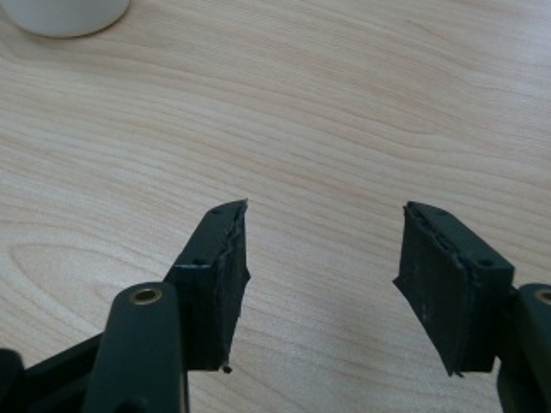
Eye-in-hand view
I'd like to know the distance between the surface at <359, 176> and the surface at <513, 157>. I need it in meters.
Answer: 0.078
Can you tell how far the surface at <9, 214> is from the camera? I need it in meters.
Answer: 0.156
Is it the case that the surface at <513, 157> is closer to the camera than the surface at <309, 83>?
Answer: Yes
